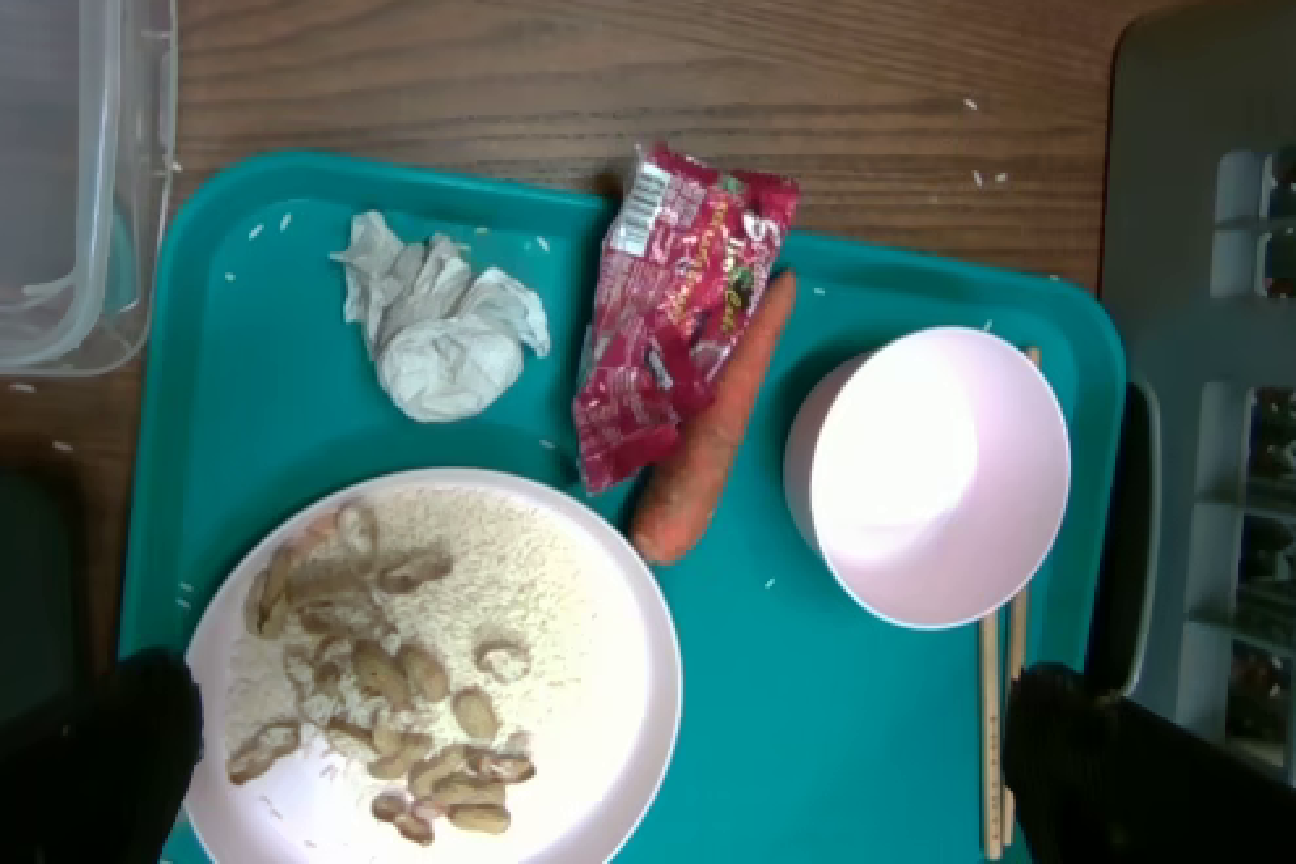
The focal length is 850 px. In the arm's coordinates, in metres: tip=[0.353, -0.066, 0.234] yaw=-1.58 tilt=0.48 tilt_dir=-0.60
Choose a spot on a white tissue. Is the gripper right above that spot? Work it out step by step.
White tissue: at (449, 323)
Going straight down, the gripper lands at: (426, 443)
Error right in the picture ≈ 0.007 m
Error up in the picture ≈ 0.046 m
Picture right, in the arm's axes = (cos(yaw), sin(yaw)) = (cos(-1.58), sin(-1.58)) = (-0.009, -1.000)
Picture up, in the arm's axes = (-sin(yaw), cos(yaw)) = (1.000, -0.009)
Move = error right × picture right + error up × picture up = 0.007 × (-0.009, -1.000) + 0.046 × (1.000, -0.009) = (0.046, -0.007) m
Goal = tip + move = (0.353, -0.066) + (0.046, -0.007) = (0.399, -0.073) m
Length of the move = √(0.046² + (-0.007)²) = 0.047 m
Lined up (within 0.02 m)? 0.047 ≥ 0.02, so no
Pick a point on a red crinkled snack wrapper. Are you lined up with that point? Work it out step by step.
Red crinkled snack wrapper: at (697, 231)
Going straight down, the gripper lands at: (426, 443)
Error right in the picture ≈ 0.098 m
Error up in the picture ≈ 0.081 m
Picture right, in the arm's axes = (cos(yaw), sin(yaw)) = (cos(-1.58), sin(-1.58)) = (-0.009, -1.000)
Picture up, in the arm's axes = (-sin(yaw), cos(yaw)) = (1.000, -0.009)
Move = error right × picture right + error up × picture up = 0.098 × (-0.009, -1.000) + 0.081 × (1.000, -0.009) = (0.080, -0.099) m
Goal = tip + move = (0.353, -0.066) + (0.080, -0.099) = (0.433, -0.165) m
Length of the move = √(0.080² + (-0.099)²) = 0.127 m
Lined up (within 0.02 m)? 0.127 ≥ 0.02, so no
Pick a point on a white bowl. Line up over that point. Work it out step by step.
White bowl: at (925, 462)
Going straight down, the gripper lands at: (426, 443)
Error right in the picture ≈ 0.219 m
Error up in the picture ≈ -0.013 m
Picture right, in the arm's axes = (cos(yaw), sin(yaw)) = (cos(-1.58), sin(-1.58)) = (-0.009, -1.000)
Picture up, in the arm's axes = (-sin(yaw), cos(yaw)) = (1.000, -0.009)
Move = error right × picture right + error up × picture up = 0.219 × (-0.009, -1.000) + (-0.013) × (1.000, -0.009) = (-0.015, -0.219) m
Goal = tip + move = (0.353, -0.066) + (-0.015, -0.219) = (0.338, -0.285) m
Length of the move = √((-0.015)² + (-0.219)²) = 0.220 m
Lined up before the move (within 0.02 m)? 0.220 ≥ 0.02, so no
